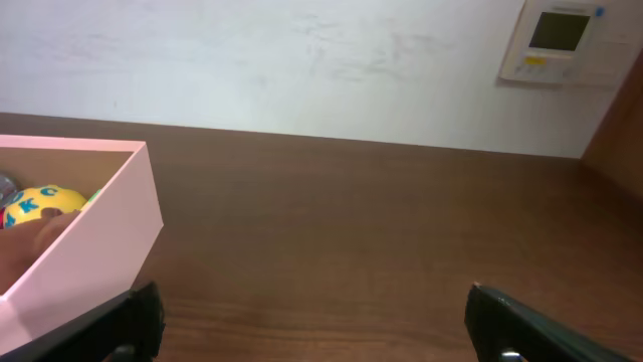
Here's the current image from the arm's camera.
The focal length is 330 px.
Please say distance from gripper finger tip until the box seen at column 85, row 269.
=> Roughly 207 mm.
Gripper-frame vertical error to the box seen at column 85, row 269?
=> The TCP, moving up or down in the gripper's own frame to center on the box seen at column 85, row 269, needs to go 78 mm down.
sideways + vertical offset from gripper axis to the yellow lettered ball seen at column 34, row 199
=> Move the gripper 250 mm to the left and 62 mm down.
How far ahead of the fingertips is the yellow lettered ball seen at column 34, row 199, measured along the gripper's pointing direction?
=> About 177 mm.
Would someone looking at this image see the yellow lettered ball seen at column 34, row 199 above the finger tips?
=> Yes.
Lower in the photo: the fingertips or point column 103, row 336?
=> In the photo, point column 103, row 336 appears lower than the fingertips.
